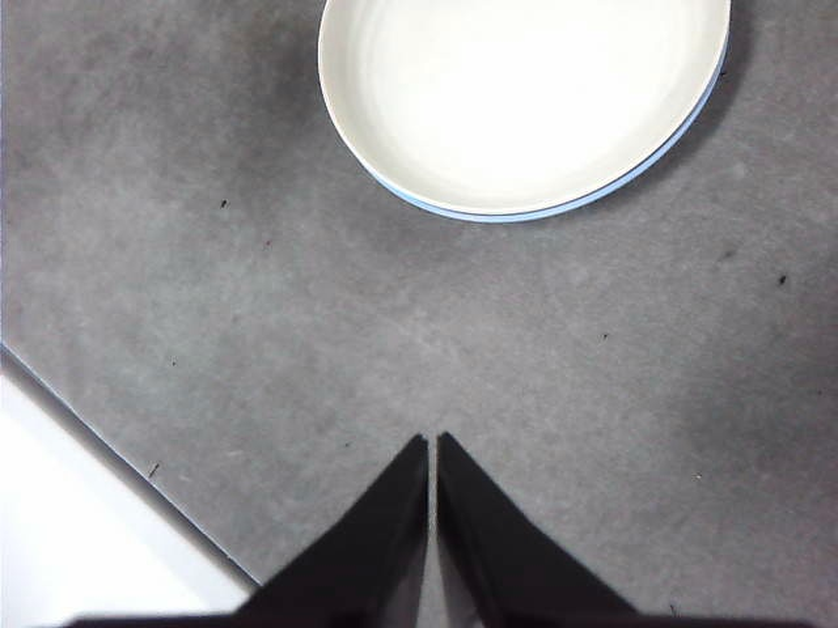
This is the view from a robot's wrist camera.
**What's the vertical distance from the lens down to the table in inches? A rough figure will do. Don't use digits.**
eleven inches

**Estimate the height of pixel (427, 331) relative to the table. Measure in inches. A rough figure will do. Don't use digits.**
zero inches

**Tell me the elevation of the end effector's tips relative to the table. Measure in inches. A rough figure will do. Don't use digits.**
six inches

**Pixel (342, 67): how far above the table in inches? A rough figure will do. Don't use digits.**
one inch

